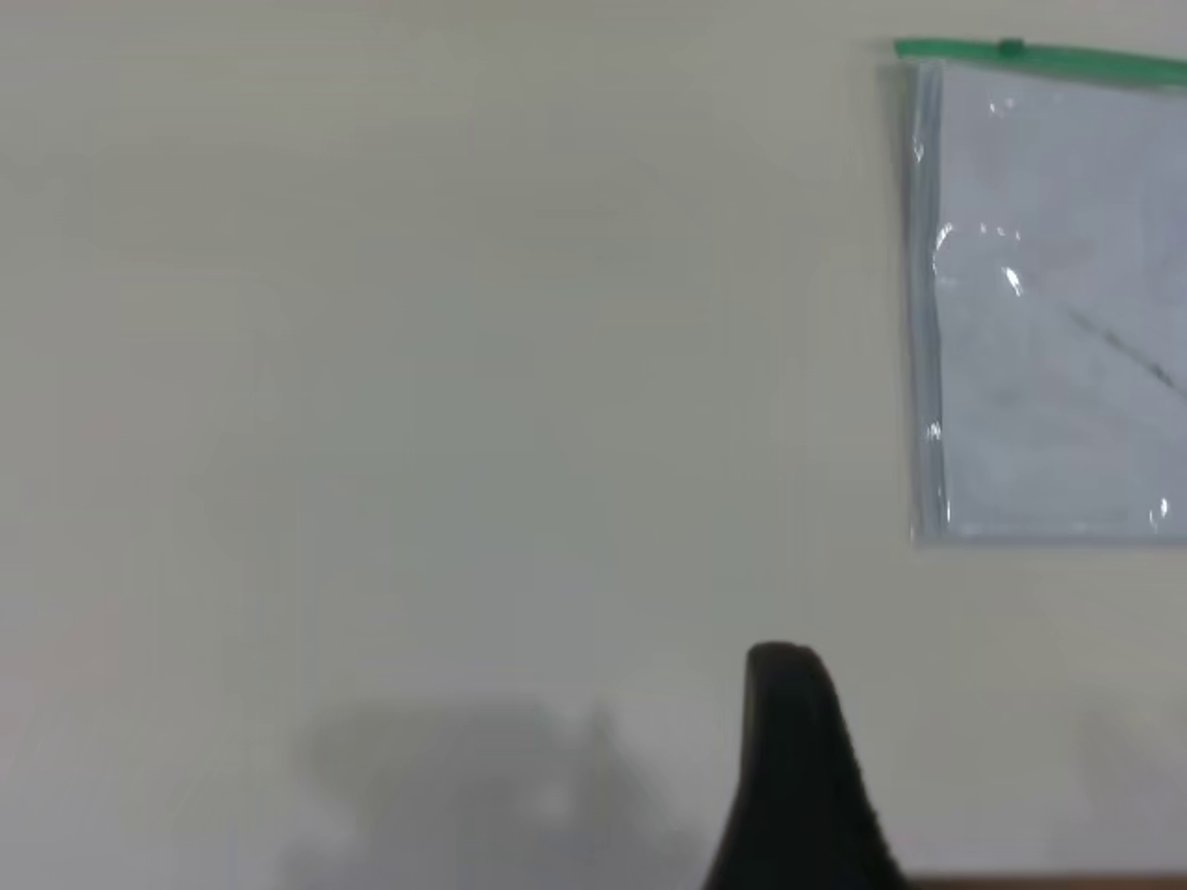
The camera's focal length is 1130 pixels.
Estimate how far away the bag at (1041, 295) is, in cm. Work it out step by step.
Physical span ≈ 24.5 cm
Edge pixels: (1041, 47), (1041, 542)
Span in the image = 542 − 47 = 495 px
Depth = focal length × physical span ÷ span in the image = 1130 × 24.5 ÷ 495 = 55.9 cm
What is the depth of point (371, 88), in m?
0.534
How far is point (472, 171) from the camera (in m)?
0.529
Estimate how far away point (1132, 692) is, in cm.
49.8
